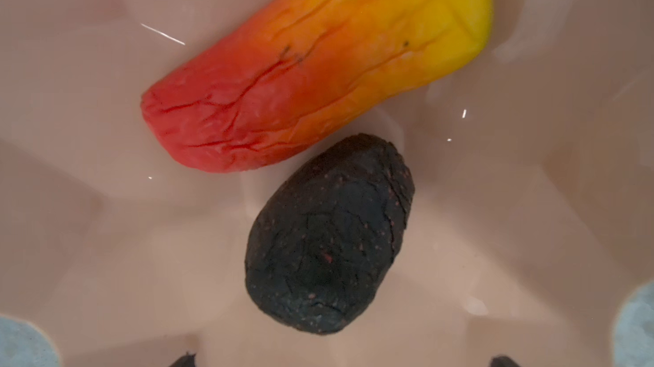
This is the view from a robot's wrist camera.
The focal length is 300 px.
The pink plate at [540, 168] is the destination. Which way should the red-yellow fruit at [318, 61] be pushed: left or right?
Right.
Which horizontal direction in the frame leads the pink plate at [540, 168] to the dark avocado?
Left.
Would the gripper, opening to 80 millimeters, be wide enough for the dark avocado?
Yes.
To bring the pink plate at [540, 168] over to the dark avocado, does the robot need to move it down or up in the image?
Down.
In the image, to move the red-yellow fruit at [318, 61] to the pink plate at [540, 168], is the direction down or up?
Down.
